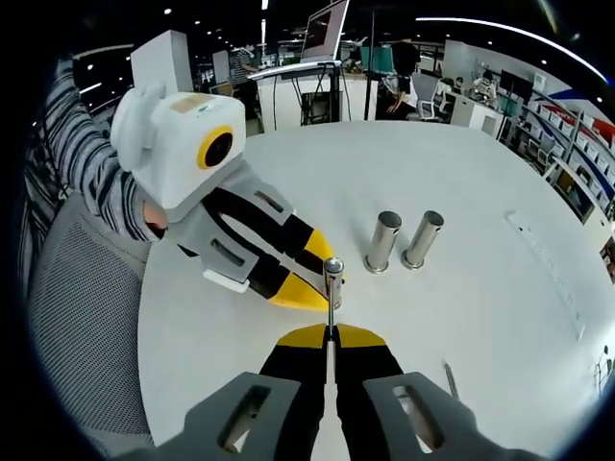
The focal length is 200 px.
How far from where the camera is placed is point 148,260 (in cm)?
20.8

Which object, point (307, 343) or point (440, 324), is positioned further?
point (440, 324)

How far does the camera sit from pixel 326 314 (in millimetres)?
171

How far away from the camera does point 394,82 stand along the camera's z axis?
1633 mm

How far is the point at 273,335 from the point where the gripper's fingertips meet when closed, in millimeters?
60

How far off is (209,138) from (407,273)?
0.205 m

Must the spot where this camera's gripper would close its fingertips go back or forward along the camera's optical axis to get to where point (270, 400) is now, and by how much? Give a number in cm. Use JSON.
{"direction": "back", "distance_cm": 8.2}

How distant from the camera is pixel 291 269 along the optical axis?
7.98 inches

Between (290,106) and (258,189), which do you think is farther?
(290,106)

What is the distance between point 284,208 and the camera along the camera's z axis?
0.158 metres

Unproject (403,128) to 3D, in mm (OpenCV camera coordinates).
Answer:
(239, -307, 493)

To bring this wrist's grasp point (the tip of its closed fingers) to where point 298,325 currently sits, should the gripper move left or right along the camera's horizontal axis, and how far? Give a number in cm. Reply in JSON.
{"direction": "left", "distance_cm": 2.3}

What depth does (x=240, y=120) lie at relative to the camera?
0.316ft

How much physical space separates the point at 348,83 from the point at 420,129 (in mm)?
1525

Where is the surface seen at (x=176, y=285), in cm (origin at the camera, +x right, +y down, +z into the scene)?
(-16.5, 5.8, 18.6)

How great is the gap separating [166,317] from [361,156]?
1.300 feet

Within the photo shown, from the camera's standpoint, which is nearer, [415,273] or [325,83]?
[415,273]

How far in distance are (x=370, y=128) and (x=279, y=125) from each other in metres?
1.703

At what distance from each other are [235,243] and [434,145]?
51.2cm

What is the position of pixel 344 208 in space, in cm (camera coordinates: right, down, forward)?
(3.2, -3.4, 26.1)

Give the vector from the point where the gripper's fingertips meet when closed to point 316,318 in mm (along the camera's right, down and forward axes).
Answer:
(-7, 12, 43)

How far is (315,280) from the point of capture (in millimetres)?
193

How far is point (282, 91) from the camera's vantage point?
158.5 centimetres

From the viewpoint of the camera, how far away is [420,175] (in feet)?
1.047

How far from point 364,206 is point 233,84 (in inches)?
155.69

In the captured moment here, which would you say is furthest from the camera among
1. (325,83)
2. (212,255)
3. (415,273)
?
(325,83)

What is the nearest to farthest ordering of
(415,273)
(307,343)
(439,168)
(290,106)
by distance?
(307,343) < (415,273) < (439,168) < (290,106)
